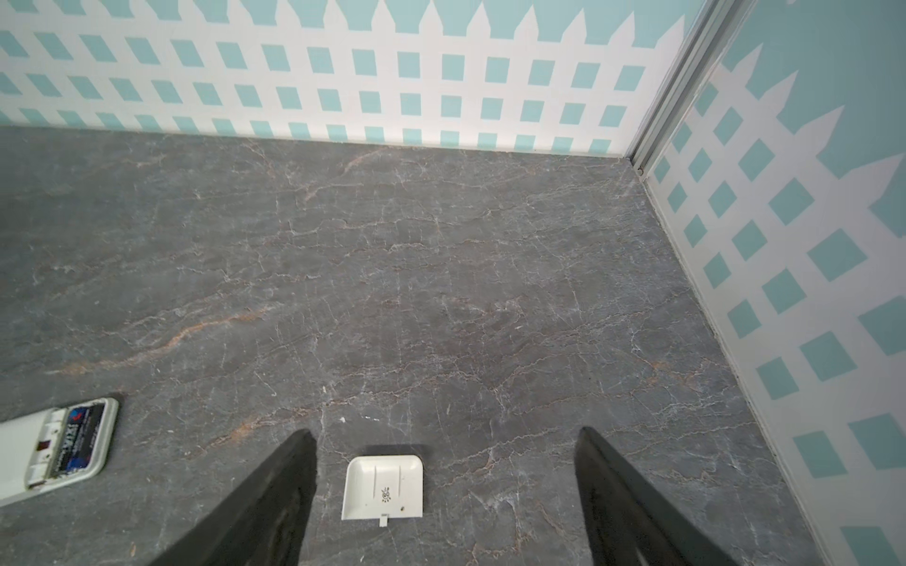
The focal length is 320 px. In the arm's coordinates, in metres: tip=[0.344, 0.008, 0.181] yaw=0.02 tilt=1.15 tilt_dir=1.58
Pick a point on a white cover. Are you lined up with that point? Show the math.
White cover: pixel (382, 485)
Spot straight below the gripper: (435, 507)
Offset right in the image ≈ -0.038 m
Offset up in the image ≈ 0.012 m
Image right, in the arm's axes = (cos(yaw), sin(yaw)) = (cos(0.02), sin(0.02)) = (1.000, 0.020)
Image up, in the arm's axes = (-sin(yaw), cos(yaw)) = (-0.020, 1.000)
Move = offset right × image right + offset up × image up = -0.038 × (1.000, 0.020) + 0.012 × (-0.020, 1.000) = (-0.038, 0.011) m
Goal = tip + move = (0.344, 0.008) + (-0.038, 0.011) = (0.306, 0.019) m
Length of the move = √((-0.038)² + 0.011²) = 0.040 m
Lined up (within 0.02 m)? 0.040 ≥ 0.02, so no
